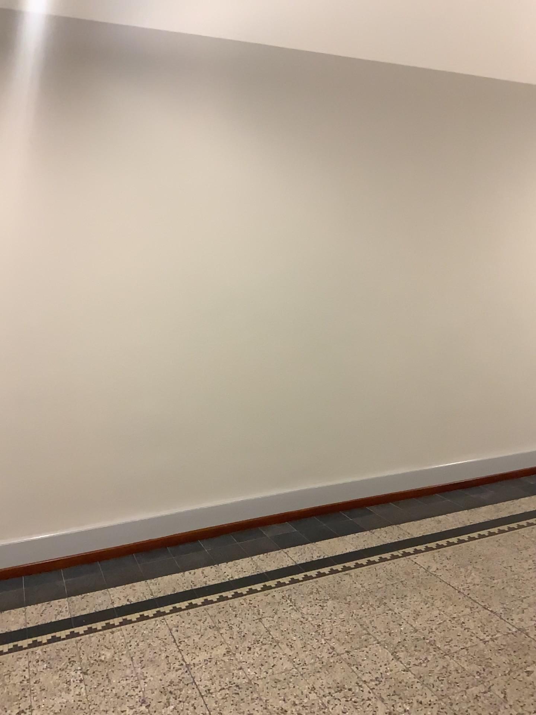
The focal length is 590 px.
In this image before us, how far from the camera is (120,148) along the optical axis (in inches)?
132

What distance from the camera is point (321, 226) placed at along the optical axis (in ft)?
12.8

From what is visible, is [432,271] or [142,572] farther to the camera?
[432,271]

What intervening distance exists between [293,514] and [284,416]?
0.65 meters

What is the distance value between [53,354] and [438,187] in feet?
9.33

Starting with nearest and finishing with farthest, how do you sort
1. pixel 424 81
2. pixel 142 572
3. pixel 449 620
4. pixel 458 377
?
1. pixel 449 620
2. pixel 142 572
3. pixel 424 81
4. pixel 458 377

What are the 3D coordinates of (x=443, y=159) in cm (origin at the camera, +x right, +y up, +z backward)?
(126, 136, -424)

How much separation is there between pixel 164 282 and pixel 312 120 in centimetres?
143

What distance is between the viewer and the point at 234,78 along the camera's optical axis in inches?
141

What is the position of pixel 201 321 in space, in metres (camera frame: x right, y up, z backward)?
(-0.40, 0.17, -3.63)

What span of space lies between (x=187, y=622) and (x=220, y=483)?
1122 millimetres

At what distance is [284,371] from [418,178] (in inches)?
65.5

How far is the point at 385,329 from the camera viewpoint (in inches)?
164

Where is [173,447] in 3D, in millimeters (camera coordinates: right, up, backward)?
(-572, -592, -3625)

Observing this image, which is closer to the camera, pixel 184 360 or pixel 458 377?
pixel 184 360

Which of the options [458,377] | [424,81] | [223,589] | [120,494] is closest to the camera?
[223,589]

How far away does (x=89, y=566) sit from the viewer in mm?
3312

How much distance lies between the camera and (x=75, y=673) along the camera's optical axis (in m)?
2.41

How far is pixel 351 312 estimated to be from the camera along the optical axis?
4.04 meters

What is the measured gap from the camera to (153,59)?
3377 mm

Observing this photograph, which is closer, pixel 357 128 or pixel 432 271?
pixel 357 128

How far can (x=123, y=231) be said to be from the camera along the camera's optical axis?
340cm

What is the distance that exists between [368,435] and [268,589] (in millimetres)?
1489
